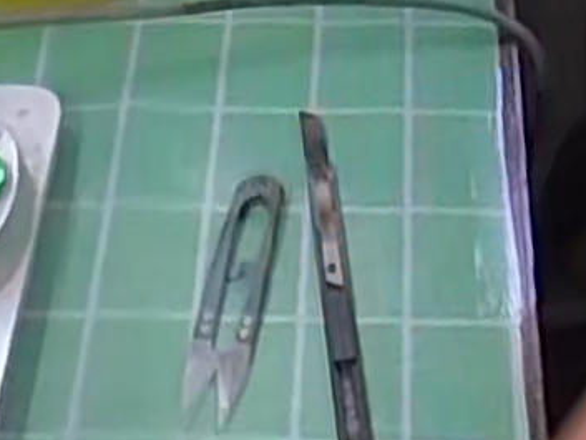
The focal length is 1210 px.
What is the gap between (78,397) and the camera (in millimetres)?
425

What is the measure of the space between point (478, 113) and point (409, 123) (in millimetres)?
29

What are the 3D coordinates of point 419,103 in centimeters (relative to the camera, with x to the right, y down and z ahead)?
(5.1, -4.7, 48.9)

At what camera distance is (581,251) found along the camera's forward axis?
620mm

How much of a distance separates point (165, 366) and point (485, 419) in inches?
4.55

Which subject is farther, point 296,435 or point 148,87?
point 148,87

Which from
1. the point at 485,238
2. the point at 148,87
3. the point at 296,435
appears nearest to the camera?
the point at 296,435

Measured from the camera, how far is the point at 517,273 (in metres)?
0.442

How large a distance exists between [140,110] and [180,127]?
1.8 centimetres

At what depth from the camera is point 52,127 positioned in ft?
1.522

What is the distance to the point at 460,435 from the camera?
1.347 feet

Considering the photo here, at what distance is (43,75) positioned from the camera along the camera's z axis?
19.80 inches

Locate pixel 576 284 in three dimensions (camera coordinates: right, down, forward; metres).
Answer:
(0.148, 0.034, 0.622)

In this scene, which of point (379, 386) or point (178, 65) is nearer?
point (379, 386)

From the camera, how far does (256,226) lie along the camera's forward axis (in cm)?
45.7

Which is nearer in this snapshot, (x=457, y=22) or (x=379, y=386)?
(x=379, y=386)

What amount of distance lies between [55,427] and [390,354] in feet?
0.394

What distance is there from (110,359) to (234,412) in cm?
5.1

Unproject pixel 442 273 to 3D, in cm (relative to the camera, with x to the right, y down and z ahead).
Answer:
(5.5, 2.0, 44.5)

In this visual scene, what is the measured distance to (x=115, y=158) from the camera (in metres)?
0.479

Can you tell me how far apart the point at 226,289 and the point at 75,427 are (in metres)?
0.074

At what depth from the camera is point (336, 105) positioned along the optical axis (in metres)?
0.490

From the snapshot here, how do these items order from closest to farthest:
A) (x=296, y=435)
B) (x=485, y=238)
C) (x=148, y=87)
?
1. (x=296, y=435)
2. (x=485, y=238)
3. (x=148, y=87)
